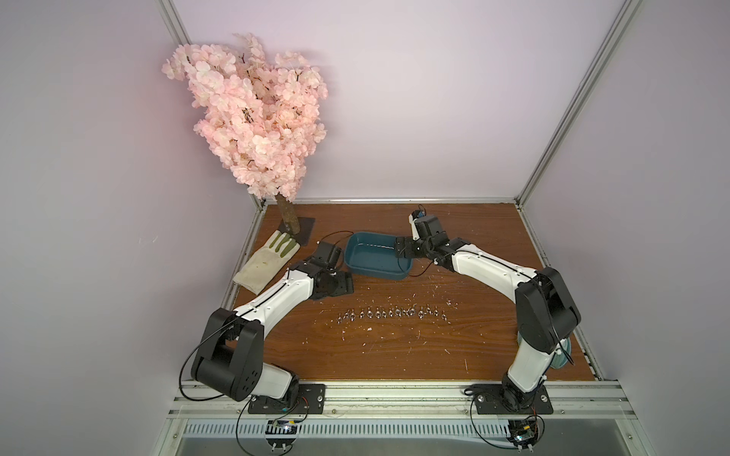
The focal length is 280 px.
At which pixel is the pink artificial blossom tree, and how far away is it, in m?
(264, 121), 0.730 m
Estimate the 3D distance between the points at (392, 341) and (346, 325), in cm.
15.1
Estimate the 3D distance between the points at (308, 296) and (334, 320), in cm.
31.8
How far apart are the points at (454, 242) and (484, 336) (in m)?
0.378
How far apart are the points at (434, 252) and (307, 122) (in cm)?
49.2
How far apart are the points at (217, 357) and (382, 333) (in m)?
0.520
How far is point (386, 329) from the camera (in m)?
0.875
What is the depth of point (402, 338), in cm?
85.6
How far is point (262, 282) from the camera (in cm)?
97.9
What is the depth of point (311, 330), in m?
0.877
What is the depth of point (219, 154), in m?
0.718
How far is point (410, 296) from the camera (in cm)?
94.5
